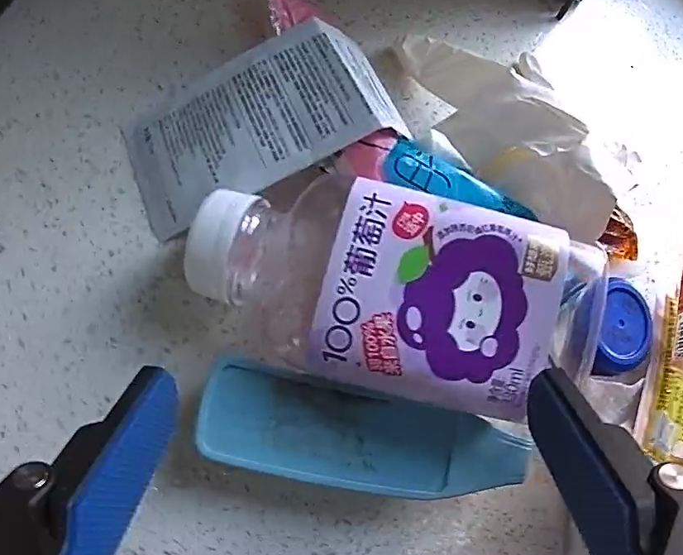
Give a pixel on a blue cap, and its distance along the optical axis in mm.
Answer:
(622, 325), 200 mm

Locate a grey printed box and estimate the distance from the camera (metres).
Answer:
(258,114), 0.188 metres

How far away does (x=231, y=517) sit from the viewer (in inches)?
6.68

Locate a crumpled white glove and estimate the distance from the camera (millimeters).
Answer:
(522, 114), 199 millimeters

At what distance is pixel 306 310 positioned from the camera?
147 mm

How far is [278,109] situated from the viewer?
18.8cm

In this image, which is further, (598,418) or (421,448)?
(421,448)

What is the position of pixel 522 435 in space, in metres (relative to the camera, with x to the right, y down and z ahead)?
(0.074, 0.066, 0.193)

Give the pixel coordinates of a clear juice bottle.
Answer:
[382, 304]

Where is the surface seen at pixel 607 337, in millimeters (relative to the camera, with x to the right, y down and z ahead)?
(114, 28, 196)

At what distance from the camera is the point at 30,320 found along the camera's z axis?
172 mm

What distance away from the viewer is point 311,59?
0.189 meters

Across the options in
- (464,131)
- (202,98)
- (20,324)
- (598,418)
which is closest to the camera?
(598,418)

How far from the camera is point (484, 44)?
25.1cm

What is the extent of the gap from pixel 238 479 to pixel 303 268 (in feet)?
0.283

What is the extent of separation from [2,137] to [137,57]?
75mm

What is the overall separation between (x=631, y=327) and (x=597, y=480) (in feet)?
0.491

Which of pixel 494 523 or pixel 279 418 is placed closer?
pixel 279 418

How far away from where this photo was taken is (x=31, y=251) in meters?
0.179

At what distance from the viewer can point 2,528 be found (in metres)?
0.059

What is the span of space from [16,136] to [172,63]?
8.2 centimetres
